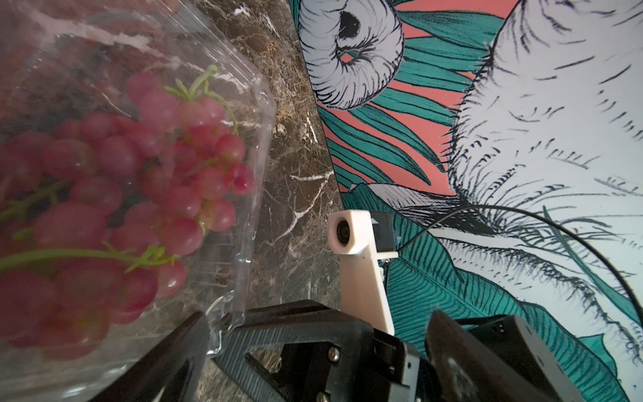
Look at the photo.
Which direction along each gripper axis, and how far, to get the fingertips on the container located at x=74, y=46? Left 14.4 centimetres, up 10.1 centimetres and forward 9.5 centimetres
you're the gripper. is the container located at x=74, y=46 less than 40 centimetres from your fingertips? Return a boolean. True
